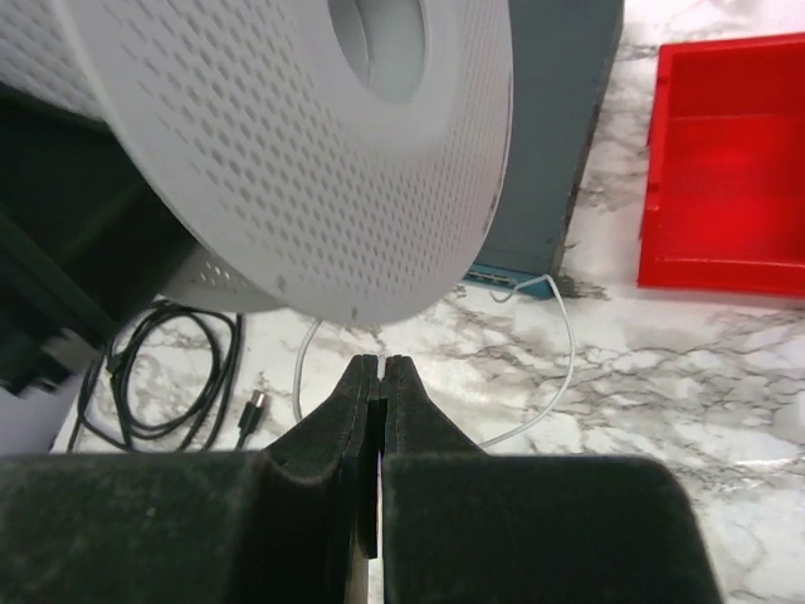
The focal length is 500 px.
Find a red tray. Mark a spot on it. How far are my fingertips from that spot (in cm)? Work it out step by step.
Where the fingertips would meet: at (385, 370), depth ≈ 14.9 cm
Red tray: at (723, 164), depth ≈ 40.4 cm
Forward = object depth − fingertip depth = 40.4 − 14.9 = 25.5 cm
Right of the fingertips ≈ 26.9 cm
Down from the fingertips ≈ -13.6 cm
Total distance = √(forward² + right² + down²) = √(25.5² + 26.9² + (-13.6)²) = 39.5 cm
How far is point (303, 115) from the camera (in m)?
0.130
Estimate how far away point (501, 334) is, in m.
0.432
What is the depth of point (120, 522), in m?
0.031
